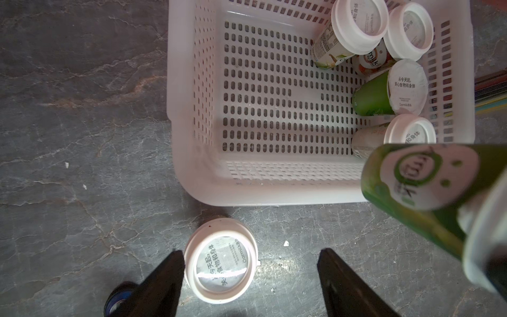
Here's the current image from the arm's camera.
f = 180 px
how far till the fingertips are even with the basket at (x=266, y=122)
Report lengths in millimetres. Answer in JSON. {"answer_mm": 190}
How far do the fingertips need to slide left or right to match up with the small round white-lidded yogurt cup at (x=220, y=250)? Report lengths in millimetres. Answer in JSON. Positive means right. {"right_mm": -31}
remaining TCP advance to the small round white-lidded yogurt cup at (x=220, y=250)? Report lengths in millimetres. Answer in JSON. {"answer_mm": 56}
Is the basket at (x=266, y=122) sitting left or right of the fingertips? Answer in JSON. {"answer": "right"}
